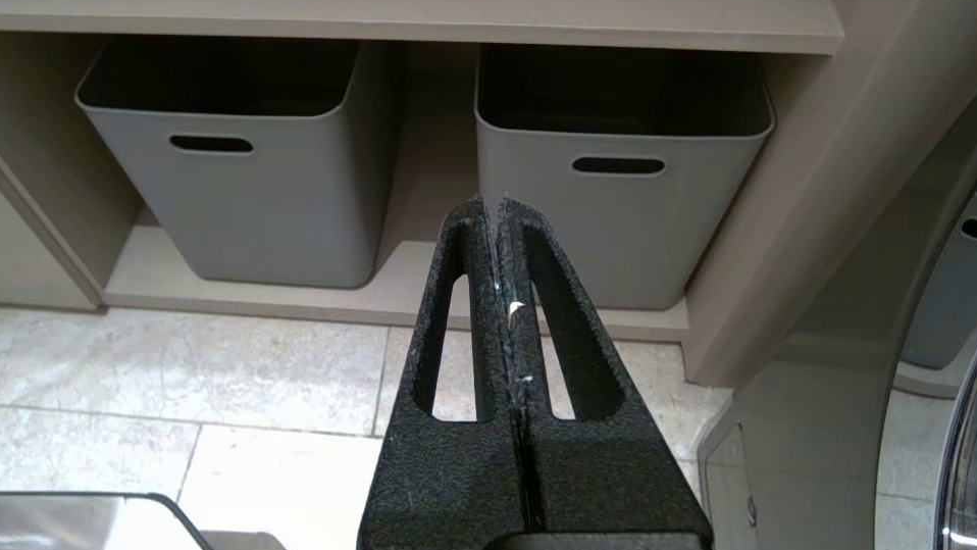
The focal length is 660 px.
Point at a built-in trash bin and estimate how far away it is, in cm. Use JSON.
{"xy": [606, 173], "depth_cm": 58.5}
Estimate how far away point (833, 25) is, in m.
0.45
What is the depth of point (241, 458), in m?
0.73
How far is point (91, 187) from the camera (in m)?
0.78
